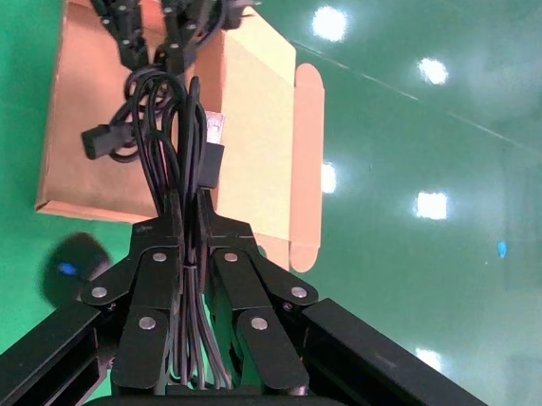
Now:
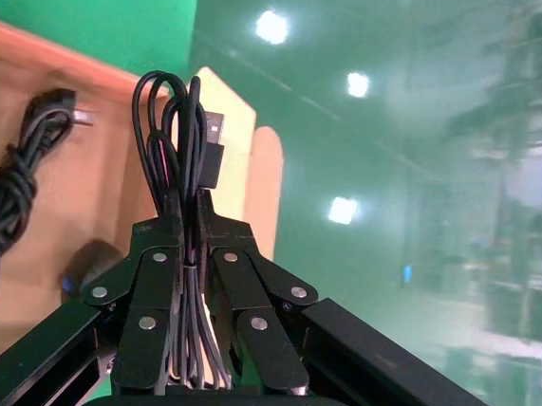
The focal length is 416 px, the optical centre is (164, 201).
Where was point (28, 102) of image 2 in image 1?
[122, 51]
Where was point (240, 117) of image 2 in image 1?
[282, 52]
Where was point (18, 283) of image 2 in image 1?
[124, 177]
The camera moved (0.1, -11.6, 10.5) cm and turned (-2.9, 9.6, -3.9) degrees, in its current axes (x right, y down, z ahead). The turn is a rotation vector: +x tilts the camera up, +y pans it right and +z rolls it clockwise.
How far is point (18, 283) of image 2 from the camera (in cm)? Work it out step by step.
In image 1: (124, 177)
Lens distortion: small
Corrected for the turn = (124, 177) rotated by (2.9, -9.6, 3.9) degrees = (54, 149)
Shift in y = 149 - 283 = -134 px
Pixels from centre = 149 - 201 = -52 px
Depth = (focal length * move down - pixels from centre * move ahead) / shift = (416 * (-11.6) - (-52) * 10.5) / (-134) = (-4825.6 - (-546)) / (-134) = -4279.6 / (-134) = 31.9 cm
